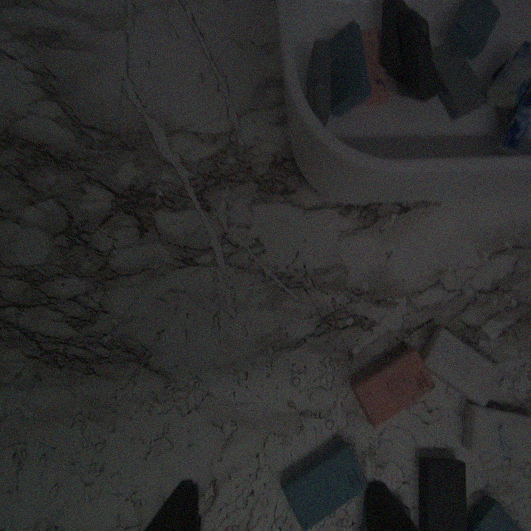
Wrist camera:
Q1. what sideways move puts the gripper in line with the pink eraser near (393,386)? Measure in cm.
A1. right: 6.7

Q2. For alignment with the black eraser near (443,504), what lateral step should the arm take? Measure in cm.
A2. right: 9.4

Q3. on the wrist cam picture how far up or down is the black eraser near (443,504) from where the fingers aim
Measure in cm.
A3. down: 9.3

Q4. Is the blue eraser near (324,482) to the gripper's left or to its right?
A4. right

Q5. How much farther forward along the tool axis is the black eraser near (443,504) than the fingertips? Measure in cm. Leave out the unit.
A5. 6.2

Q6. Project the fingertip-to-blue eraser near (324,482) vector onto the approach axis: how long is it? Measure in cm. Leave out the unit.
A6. 6.3

